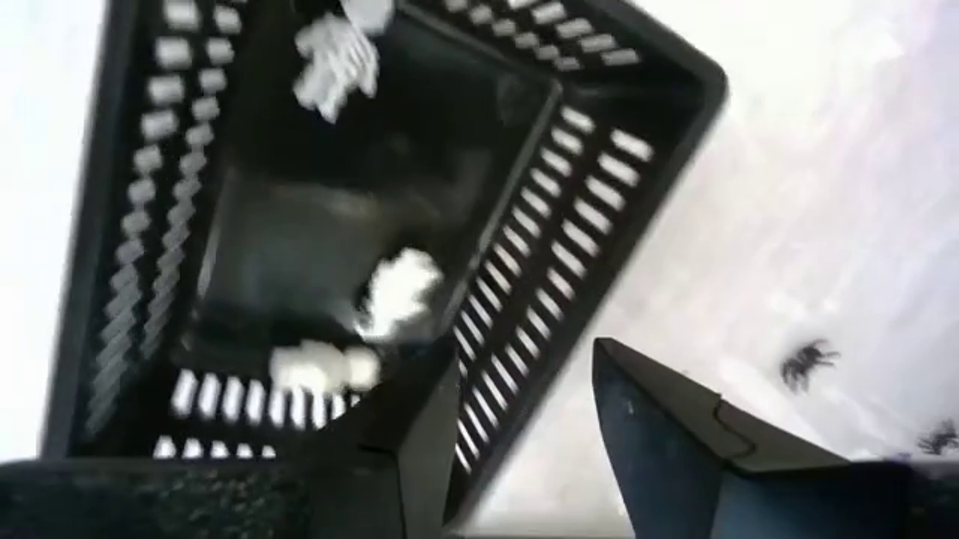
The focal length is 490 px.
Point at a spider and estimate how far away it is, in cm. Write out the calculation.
Pixel: (809, 363)
Opposite edges: (785, 384), (820, 351)
Size in pixels = sqrt((820 - 785)^2 + (384 - 351)^2) = 48 px
True size ≈ 2.6 cm
Distance = focal length * true size / size in pixels = 490 * 2.6 / 48 = 26.5 cm
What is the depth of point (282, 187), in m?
0.140
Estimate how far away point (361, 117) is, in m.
0.136
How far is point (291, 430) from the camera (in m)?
0.156
